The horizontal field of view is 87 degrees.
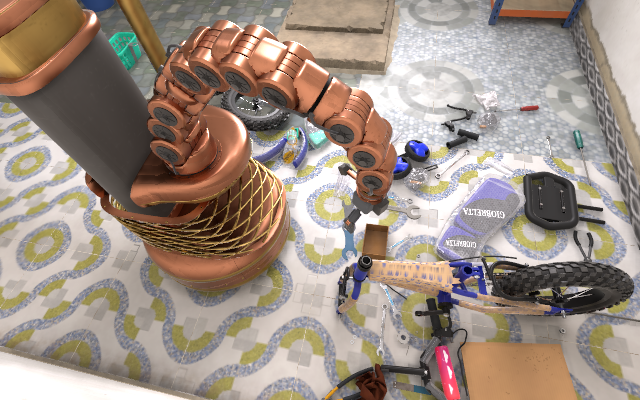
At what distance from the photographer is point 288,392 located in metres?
1.093

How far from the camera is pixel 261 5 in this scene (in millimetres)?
2437

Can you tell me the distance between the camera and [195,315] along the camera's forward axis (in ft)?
4.109

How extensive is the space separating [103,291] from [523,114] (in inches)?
80.27

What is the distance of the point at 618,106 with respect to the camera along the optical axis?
59.12 inches

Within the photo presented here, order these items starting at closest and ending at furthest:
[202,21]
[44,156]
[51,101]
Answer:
[51,101], [44,156], [202,21]

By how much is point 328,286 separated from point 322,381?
31.6 centimetres

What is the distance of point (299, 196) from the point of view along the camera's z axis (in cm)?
150.7

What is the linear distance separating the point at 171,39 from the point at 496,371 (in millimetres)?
2554

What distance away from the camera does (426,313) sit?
108.0 centimetres

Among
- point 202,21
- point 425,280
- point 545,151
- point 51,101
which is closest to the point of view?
point 51,101

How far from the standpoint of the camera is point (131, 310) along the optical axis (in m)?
1.281

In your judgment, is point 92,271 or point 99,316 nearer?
point 99,316

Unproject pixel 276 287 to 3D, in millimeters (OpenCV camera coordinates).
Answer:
(-165, 332, 1287)

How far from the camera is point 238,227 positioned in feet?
3.976

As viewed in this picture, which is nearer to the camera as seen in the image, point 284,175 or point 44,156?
point 284,175

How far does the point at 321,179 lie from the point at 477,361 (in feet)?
2.998

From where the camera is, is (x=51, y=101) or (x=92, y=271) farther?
(x=92, y=271)

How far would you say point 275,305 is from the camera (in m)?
1.250

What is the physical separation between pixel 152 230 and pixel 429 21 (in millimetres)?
2057

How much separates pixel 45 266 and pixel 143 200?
0.782m

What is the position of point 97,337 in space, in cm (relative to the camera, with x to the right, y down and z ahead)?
(-81.0, 50.1, 123.6)

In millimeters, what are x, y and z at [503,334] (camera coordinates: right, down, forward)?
(616, 451, 1139)
